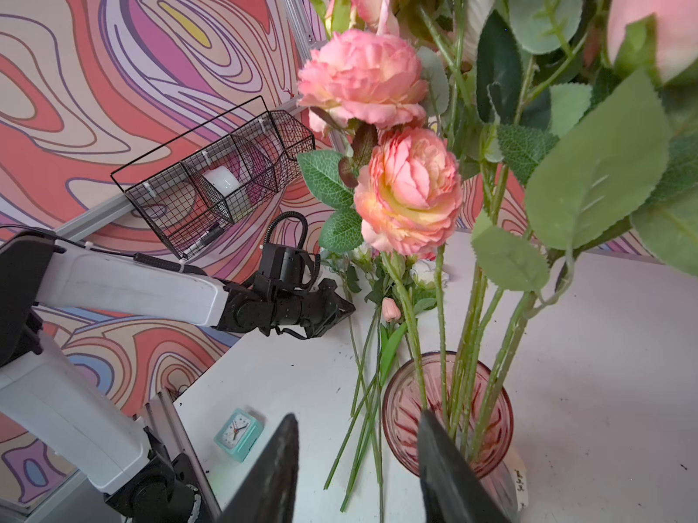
### Camera distance of the spot at pixel <613, 460>? Answer in a sentence.
The spot at pixel <613, 460> sits about 33 cm away.

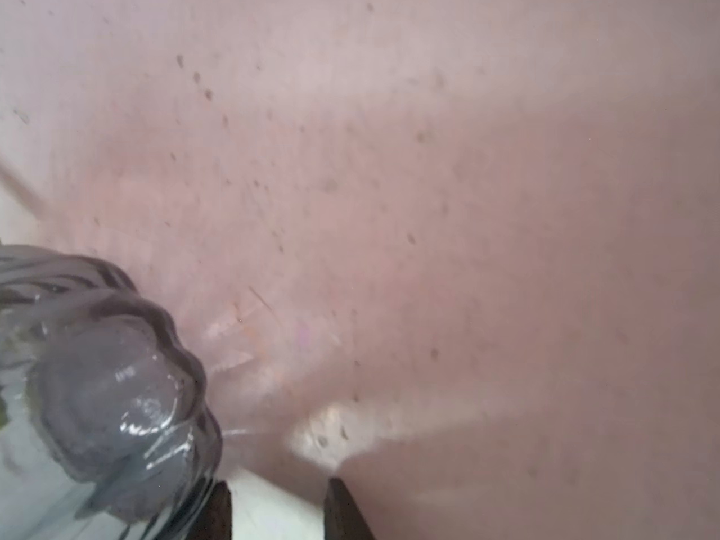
### Camera distance of the spot at pixel <512, 364>? Answer in a sentence.
The spot at pixel <512, 364> sits about 8 cm away.

